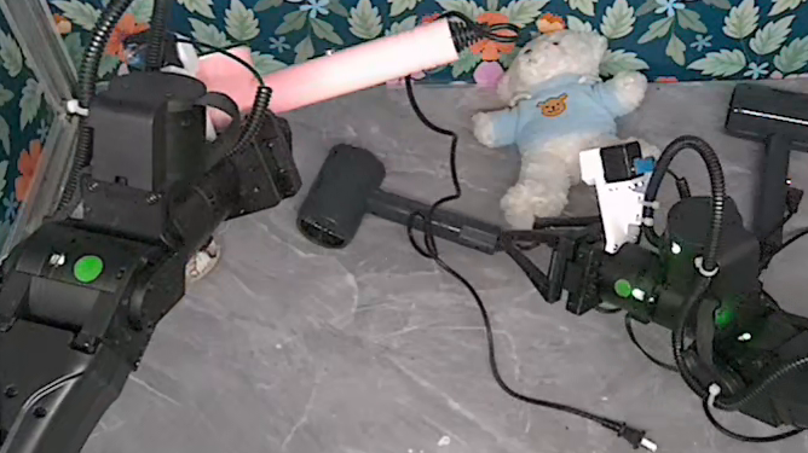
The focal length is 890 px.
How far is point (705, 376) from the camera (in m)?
0.678
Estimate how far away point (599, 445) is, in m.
0.912
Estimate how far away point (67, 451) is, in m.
0.459
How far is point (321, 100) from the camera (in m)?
0.684
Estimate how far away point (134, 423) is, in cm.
92.8
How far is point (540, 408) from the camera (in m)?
0.933
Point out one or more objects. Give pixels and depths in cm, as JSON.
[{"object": "black boxy hair dryer", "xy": [786, 118], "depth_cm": 112.2}]
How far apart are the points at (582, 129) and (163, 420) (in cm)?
57.9
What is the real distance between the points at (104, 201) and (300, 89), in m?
0.209
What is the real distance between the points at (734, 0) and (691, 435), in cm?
57.0
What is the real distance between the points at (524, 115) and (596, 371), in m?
0.328
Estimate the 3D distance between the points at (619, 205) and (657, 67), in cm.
52.9
